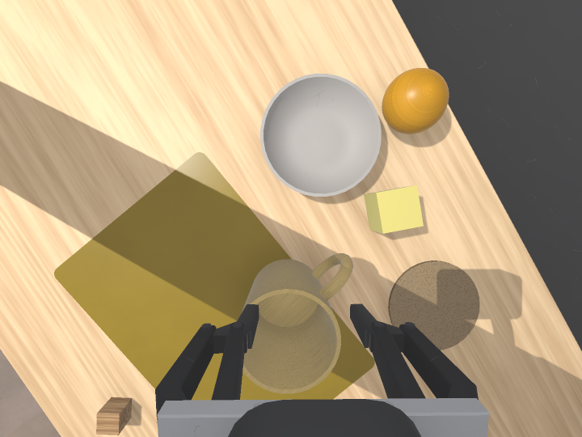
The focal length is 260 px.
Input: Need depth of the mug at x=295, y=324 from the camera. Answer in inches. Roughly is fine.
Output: About 11 in
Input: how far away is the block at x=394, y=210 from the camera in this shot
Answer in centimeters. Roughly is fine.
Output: About 24 cm
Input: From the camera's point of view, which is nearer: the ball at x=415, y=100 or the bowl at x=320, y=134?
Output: The ball
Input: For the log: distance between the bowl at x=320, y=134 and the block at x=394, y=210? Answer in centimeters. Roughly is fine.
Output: About 11 cm
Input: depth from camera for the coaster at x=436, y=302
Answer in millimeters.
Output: About 284 mm
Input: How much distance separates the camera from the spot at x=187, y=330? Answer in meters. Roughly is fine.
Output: About 0.28 m
